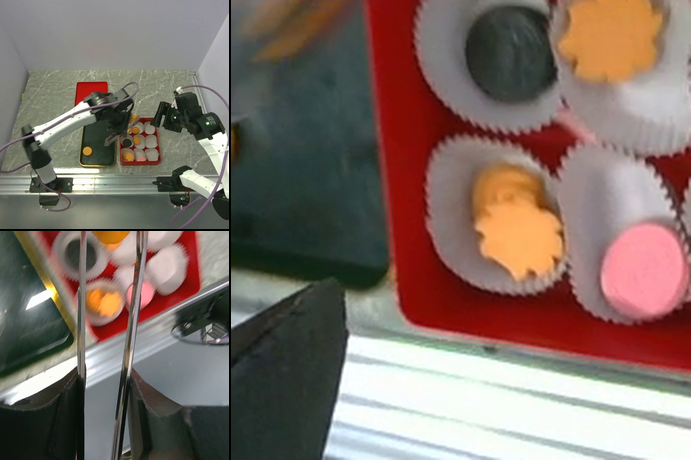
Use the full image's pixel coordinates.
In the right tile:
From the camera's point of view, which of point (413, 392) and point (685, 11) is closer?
point (685, 11)

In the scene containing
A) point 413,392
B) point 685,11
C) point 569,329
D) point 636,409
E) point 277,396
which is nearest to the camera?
point 277,396

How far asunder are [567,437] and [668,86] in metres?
0.200

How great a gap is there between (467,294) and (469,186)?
2.10 inches

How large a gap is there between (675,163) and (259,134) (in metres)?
0.245

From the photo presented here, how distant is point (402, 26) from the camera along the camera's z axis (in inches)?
14.46

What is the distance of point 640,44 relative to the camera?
1.114ft

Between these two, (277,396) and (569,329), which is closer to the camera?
(277,396)

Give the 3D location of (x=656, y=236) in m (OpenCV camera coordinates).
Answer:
(0.089, 0.003, 0.365)

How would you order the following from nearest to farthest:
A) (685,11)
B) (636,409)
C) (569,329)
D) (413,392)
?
(685,11)
(569,329)
(636,409)
(413,392)

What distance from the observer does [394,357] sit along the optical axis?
486 mm

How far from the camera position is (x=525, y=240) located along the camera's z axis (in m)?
0.385

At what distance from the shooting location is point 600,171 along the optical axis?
1.207ft

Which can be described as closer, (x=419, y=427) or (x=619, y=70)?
(x=619, y=70)

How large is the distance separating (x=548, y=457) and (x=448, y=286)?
120 mm

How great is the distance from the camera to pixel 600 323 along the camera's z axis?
374 mm

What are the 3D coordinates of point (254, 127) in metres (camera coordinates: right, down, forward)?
(-0.117, -0.059, 0.483)

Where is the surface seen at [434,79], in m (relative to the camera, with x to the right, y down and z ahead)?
(-0.012, -0.069, 0.380)

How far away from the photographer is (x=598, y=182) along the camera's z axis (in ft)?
1.218

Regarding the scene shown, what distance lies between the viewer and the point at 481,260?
40.3 centimetres

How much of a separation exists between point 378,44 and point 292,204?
6.20 inches

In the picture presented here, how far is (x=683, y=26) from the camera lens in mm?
339

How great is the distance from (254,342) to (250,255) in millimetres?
405
